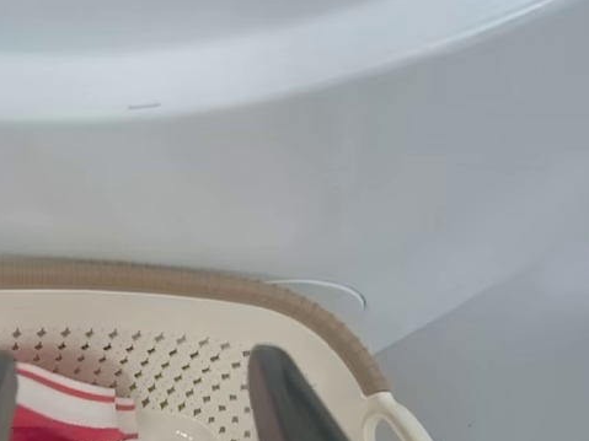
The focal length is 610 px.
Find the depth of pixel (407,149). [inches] ~8.9 inches.
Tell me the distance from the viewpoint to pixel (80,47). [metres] ~0.174 metres.
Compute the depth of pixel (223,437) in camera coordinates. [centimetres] ~32.7 centimetres.
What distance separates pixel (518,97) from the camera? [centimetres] ~21.2 centimetres.
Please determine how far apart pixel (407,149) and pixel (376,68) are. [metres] ~0.043 metres.
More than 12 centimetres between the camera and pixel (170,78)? Yes.
